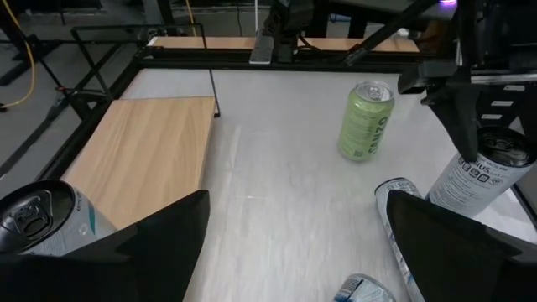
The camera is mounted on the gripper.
**What vertical offset, in the gripper frame, lies between the silver can seen at (362, 289) and the gripper's approach axis in meters? A rough figure will do. Format: JSON Positive means down.**
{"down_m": 0.17}

**Sideways adjustment for the label seen at (472, 183) in meters? A rough figure will do. Format: JSON Use signs: + is right.**
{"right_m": 0.20}

**The green can seen at (370, 103) left of the gripper? Format: JSON**
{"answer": false}

**Can you see if the silver can seen at (362, 289) is left of the fingertips? Format: JSON**
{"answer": false}

**How much distance separates the camera from the label seen at (472, 183) in meters? A rough figure will do. Format: JSON**
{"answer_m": 0.28}

**The silver can seen at (362, 289): still ahead of the fingertips after they advance 0.08 metres in the direction they face? Format: JSON**
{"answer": true}

